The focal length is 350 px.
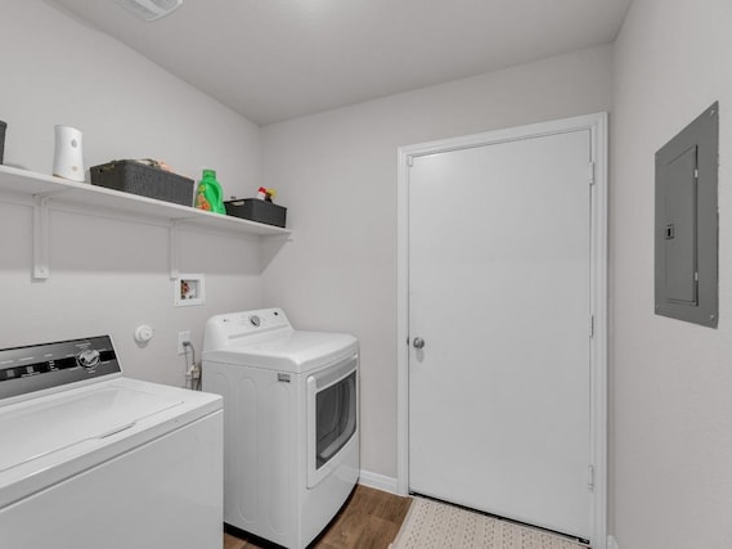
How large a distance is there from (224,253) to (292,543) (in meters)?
1.62

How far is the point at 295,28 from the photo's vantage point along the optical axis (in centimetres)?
161

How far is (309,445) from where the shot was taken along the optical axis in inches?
64.7

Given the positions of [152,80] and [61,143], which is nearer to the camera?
[61,143]

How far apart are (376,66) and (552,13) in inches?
32.4

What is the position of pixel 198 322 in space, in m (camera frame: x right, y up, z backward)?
(-1.00, -0.28, -2.06)

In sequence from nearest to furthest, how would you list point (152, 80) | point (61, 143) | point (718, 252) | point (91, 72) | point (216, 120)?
point (718, 252) → point (61, 143) → point (91, 72) → point (152, 80) → point (216, 120)

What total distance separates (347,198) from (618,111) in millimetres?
1443

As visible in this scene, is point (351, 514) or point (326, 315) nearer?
point (351, 514)

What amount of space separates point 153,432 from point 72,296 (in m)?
0.86

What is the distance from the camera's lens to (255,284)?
8.33ft

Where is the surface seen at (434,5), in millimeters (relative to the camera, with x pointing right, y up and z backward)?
(282, 1126, -1495)

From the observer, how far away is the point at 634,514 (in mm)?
1413

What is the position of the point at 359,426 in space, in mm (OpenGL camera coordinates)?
(-46, -966, -2244)

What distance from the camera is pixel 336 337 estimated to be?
2.12 meters

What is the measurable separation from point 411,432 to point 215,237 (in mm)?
1699

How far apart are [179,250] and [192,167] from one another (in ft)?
1.64

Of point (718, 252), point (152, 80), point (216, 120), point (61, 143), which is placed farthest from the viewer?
point (216, 120)

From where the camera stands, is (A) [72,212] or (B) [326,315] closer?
(A) [72,212]

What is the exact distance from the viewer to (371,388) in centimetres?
223

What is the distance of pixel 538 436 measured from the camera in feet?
6.08

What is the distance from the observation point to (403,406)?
2.12 meters

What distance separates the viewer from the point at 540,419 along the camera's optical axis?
185 centimetres
